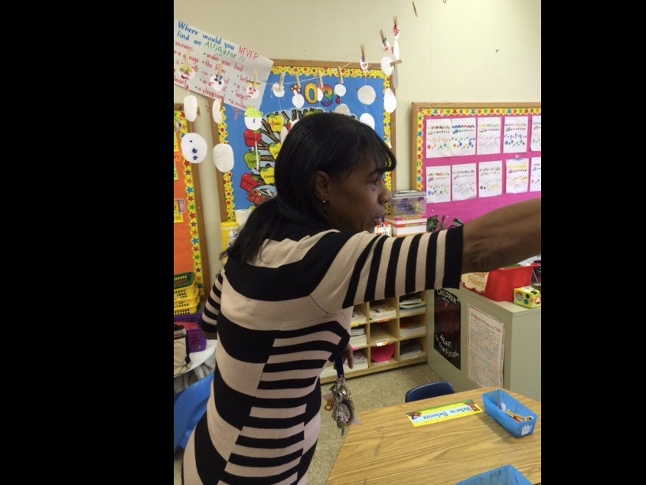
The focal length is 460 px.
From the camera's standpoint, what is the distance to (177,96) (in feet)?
10.0

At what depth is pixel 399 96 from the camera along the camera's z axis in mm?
3408

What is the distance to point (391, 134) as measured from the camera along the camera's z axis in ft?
11.2

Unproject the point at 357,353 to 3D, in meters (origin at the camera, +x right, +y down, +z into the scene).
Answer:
(0.25, 0.82, 3.36)

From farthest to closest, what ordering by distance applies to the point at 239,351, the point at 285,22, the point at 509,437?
the point at 285,22 > the point at 509,437 > the point at 239,351

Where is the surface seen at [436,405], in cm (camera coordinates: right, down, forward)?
(40, 57, 158)

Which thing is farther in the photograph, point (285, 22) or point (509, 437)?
point (285, 22)

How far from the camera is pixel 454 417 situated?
1503 mm

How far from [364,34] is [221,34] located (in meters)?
0.99

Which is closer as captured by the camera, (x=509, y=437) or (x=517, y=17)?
(x=509, y=437)

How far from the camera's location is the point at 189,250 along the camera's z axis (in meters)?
3.24

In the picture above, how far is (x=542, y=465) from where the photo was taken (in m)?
0.34

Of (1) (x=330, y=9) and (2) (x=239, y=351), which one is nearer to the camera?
(2) (x=239, y=351)

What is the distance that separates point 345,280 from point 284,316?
0.47ft

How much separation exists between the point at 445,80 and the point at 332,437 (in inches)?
106

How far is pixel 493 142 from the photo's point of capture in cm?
368

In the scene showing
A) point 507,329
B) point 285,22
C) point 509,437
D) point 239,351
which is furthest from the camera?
point 285,22

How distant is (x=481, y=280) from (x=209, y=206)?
189 centimetres

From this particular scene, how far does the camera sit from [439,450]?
4.40ft

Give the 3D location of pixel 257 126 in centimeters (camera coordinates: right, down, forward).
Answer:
(-43, -77, 310)

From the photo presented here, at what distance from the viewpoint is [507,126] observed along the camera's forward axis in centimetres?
370

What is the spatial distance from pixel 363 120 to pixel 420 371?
6.14 ft

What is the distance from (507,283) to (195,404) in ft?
5.74
